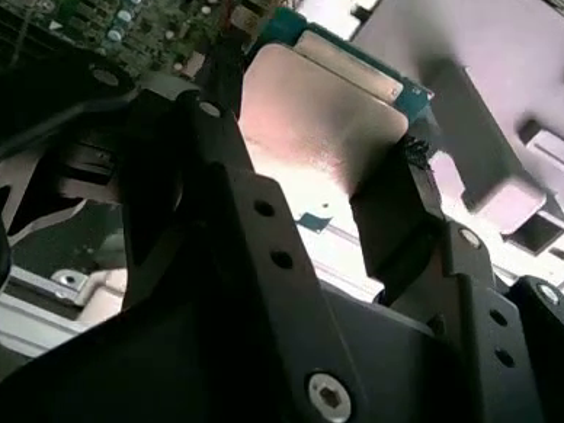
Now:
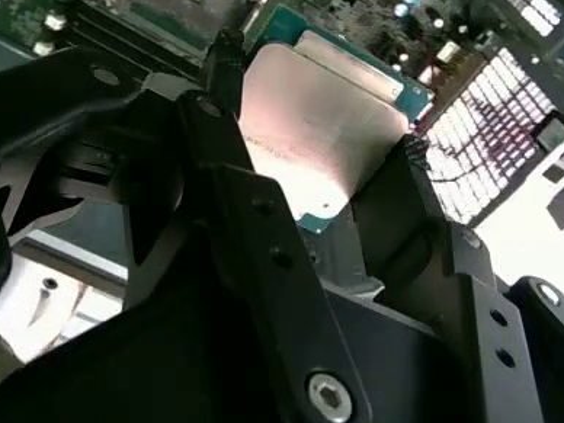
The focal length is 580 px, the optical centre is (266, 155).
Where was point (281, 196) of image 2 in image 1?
on the gripper
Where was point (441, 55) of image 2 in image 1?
out of view
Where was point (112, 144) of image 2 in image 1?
on the gripper
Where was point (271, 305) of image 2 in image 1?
on the gripper
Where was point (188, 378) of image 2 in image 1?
on the gripper
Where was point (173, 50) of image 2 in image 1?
out of view
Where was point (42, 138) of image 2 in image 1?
on the gripper
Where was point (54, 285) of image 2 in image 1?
out of view
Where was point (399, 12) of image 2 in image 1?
out of view
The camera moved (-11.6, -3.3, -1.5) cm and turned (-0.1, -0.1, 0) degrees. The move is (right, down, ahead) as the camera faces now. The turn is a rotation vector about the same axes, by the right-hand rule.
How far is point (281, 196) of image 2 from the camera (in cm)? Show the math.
Match in image 1: it moves with the camera, so can't triangulate
Depth by eye ≈ 9.1 cm
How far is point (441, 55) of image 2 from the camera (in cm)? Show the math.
Match in image 1: out of view, so can't triangulate
Depth by eye ≈ 34.8 cm
